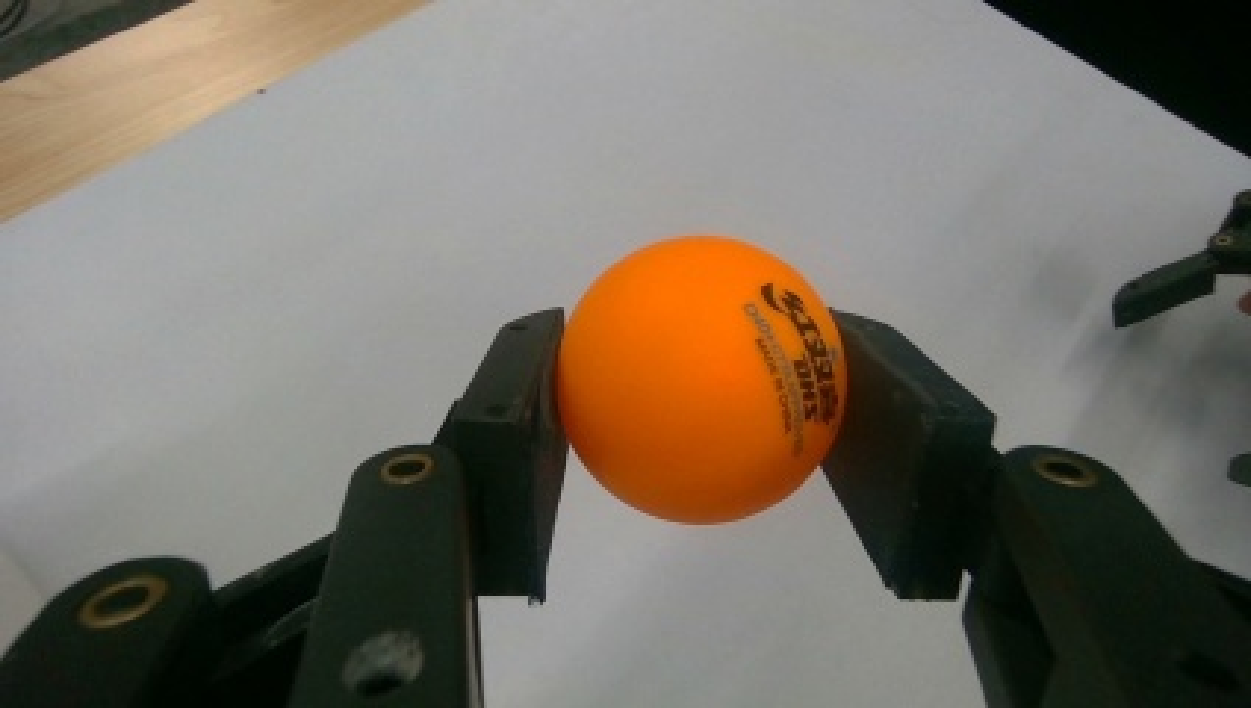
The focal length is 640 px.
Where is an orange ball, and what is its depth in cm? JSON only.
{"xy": [700, 370], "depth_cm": 8.2}
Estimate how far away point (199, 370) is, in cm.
24.8
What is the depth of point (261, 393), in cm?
24.7
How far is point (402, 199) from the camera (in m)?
0.29
